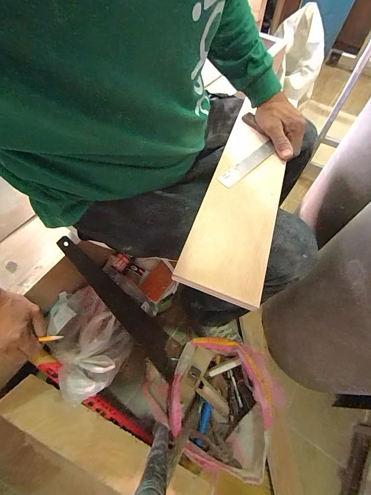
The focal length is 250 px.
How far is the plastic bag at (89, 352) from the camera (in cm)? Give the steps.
Edge pixels: (86, 286), (86, 399)
Actual size ≈ 25.4 cm
Size in the image = 399 − 286 = 113 px
Distance from the camera = focal length × actual size / size in the image = 250 × 25.4 / 113 = 56.2 cm
